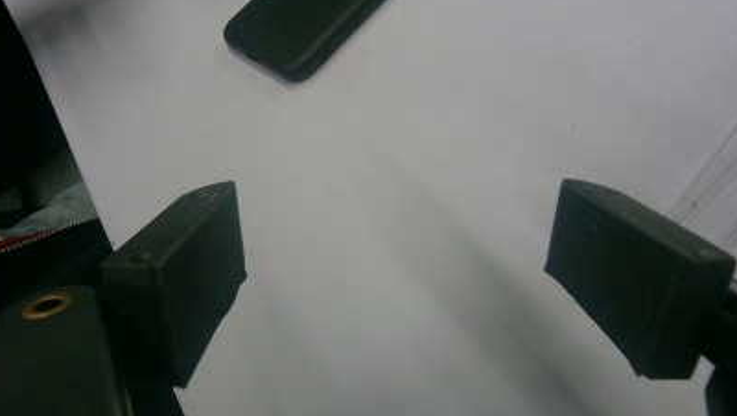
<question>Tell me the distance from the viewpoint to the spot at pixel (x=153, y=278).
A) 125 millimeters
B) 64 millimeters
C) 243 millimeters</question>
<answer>B) 64 millimeters</answer>
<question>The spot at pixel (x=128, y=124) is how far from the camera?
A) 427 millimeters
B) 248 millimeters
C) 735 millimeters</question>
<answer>B) 248 millimeters</answer>
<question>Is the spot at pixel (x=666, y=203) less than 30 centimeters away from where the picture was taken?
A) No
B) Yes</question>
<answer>B) Yes</answer>
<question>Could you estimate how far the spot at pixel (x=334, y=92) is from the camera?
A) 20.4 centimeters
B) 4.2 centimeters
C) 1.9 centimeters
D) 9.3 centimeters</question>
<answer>A) 20.4 centimeters</answer>
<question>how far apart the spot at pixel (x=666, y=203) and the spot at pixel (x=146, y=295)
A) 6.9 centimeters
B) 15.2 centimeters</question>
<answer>B) 15.2 centimeters</answer>
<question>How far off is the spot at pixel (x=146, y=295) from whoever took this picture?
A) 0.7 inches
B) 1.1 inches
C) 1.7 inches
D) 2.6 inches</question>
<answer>D) 2.6 inches</answer>
